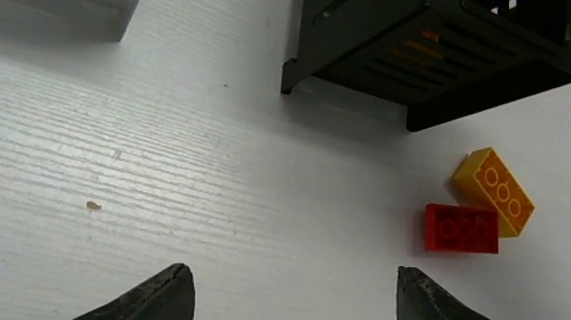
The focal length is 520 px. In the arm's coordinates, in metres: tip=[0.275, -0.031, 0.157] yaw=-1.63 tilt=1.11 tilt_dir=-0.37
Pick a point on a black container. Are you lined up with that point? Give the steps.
Black container: pixel (443, 11)
Where the gripper would land if lowered straight down: (157, 283)
Error right in the image ≈ 0.078 m
Error up in the image ≈ 0.111 m
Image right, in the arm's axes = (cos(yaw), sin(yaw)) = (cos(-1.63), sin(-1.63)) = (-0.059, -0.998)
Image up, in the arm's axes = (-sin(yaw), cos(yaw)) = (0.998, -0.059)
Move = error right · image right + error up · image up = 0.078 · (-0.059, -0.998) + 0.111 · (0.998, -0.059) = (0.106, -0.084) m
New position = tip + move = (0.275, -0.031) + (0.106, -0.084) = (0.381, -0.115) m
Distance to move = √(0.106² + (-0.084)²) = 0.135 m
Lined up (within 0.02 m)? 0.135 ≥ 0.02, so no
